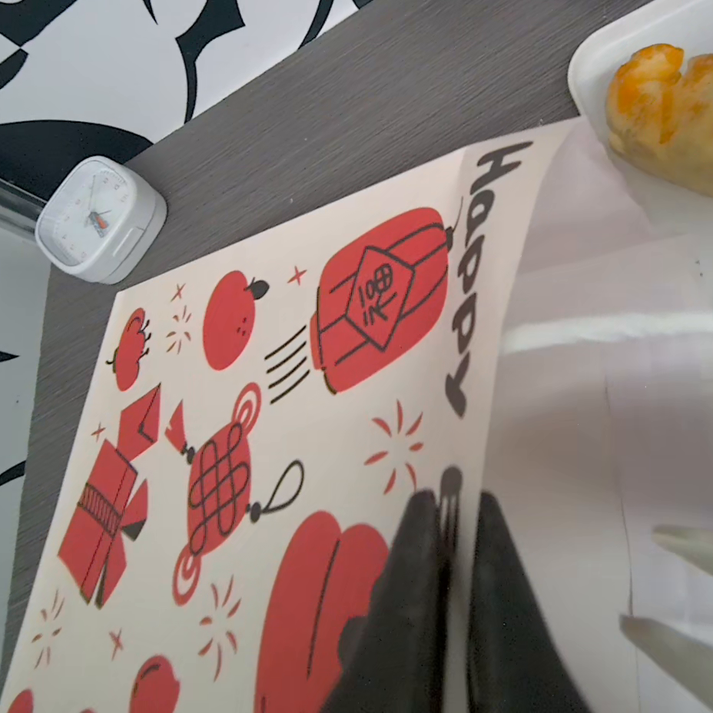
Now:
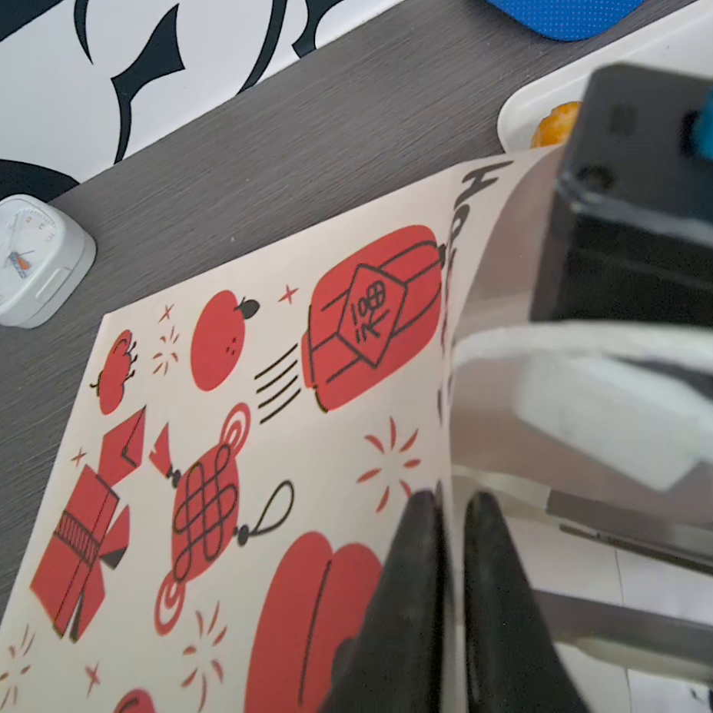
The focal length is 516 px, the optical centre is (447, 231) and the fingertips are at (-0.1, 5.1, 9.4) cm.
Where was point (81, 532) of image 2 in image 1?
[103, 504]
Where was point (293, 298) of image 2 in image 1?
[301, 279]
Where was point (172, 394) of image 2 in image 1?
[185, 372]
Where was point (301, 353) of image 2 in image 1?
[310, 335]
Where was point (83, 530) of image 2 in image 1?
[105, 502]
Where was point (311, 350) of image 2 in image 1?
[319, 332]
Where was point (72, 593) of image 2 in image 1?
[97, 562]
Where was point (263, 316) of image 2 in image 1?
[273, 297]
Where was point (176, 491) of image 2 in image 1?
[191, 467]
